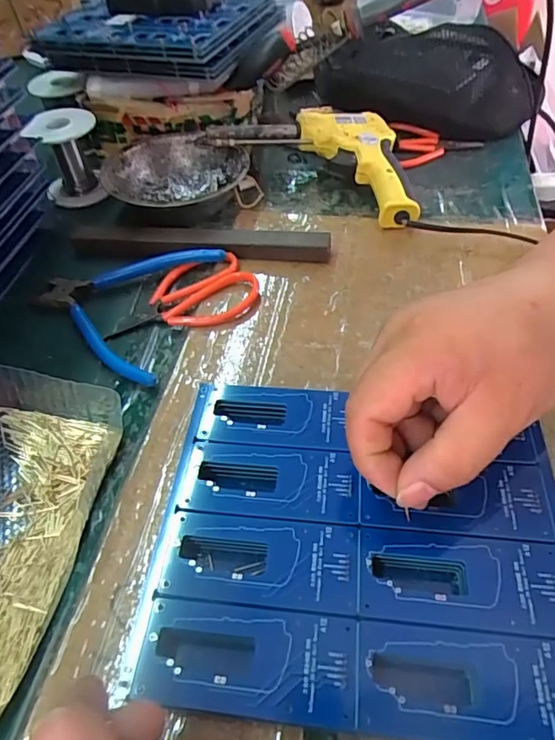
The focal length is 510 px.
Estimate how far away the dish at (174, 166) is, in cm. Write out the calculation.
Edges: (100, 178), (250, 164)
True size across the line of sight ≈ 13.7 cm
Size in the image = √((250 - 100)² + (178 - 164)²) = 151 px
Distance from the camera = focal length × true size / size in the image = 510 × 13.7 / 151 = 46.3 cm
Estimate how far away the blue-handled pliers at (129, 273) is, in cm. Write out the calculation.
Edges: (220, 249), (143, 386)
True size across the line of sight ≈ 11.8 cm
Size in the image = √((220 - 143)² + (386 - 249)²) = 157 px
Distance from the camera = focal length × true size / size in the image = 510 × 11.8 / 157 = 38.3 cm
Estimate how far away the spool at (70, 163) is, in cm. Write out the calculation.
Edges: (55, 109), (71, 208)
True size across the line of sight ≈ 9.5 cm
Size in the image = √((71 - 55)² + (208 - 109)²) = 100 px
Distance from the camera = focal length × true size / size in the image = 510 × 9.5 / 100 = 48.5 cm
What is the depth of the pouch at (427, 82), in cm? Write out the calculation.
Edges: (314, 76), (541, 86)
True size across the line of sight ≈ 24.4 cm
Size in the image = √((541 - 314)² + (86 - 76)²) = 227 px
Distance from the camera = focal length × true size / size in the image = 510 × 24.4 / 227 = 54.8 cm
